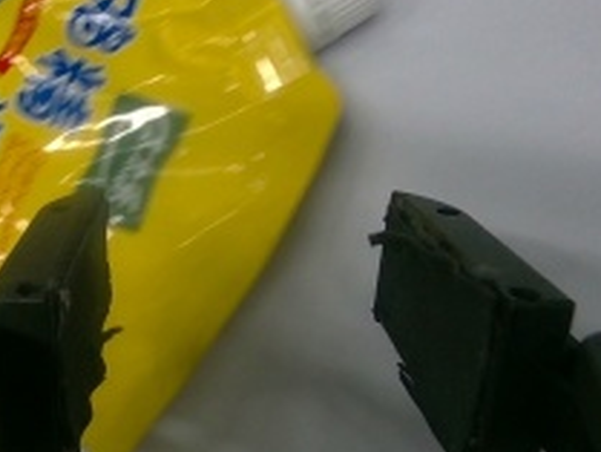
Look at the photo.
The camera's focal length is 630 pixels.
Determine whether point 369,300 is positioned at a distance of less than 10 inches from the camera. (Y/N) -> Y
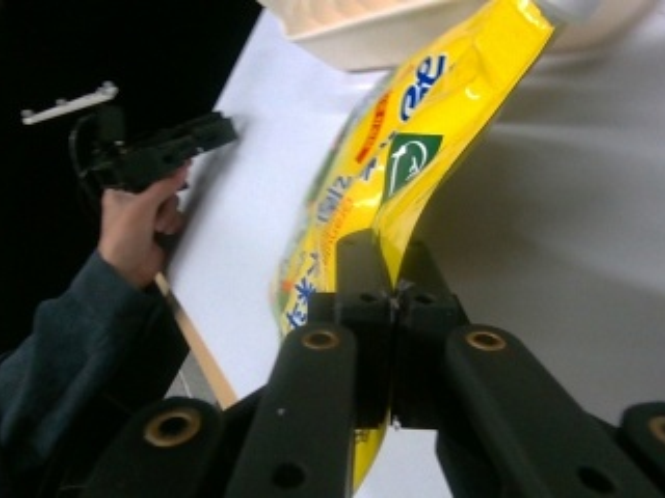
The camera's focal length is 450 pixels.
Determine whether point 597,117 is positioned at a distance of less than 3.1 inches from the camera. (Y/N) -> N
